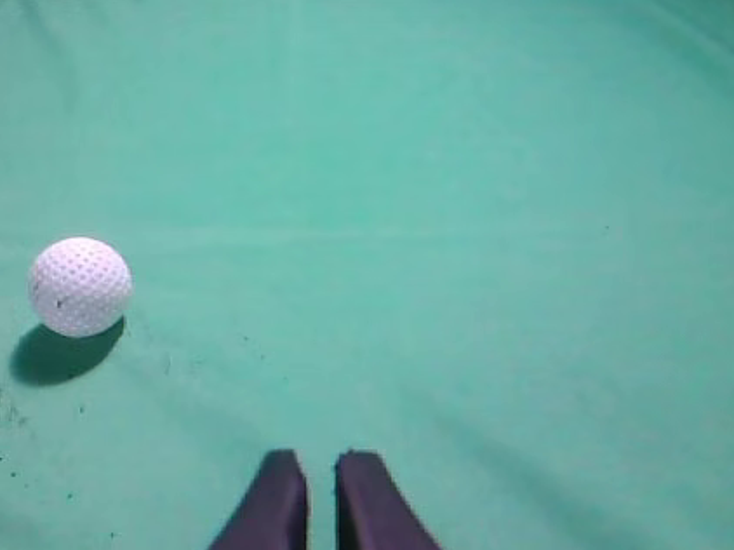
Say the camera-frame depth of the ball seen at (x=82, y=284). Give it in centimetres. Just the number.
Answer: 32
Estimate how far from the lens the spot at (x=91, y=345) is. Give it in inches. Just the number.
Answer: 13
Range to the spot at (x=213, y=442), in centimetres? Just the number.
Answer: 29
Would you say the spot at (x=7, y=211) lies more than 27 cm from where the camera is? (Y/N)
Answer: Y
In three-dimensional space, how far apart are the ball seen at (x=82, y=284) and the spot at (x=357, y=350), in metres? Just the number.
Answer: 0.11
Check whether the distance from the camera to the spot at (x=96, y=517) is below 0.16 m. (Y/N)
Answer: N
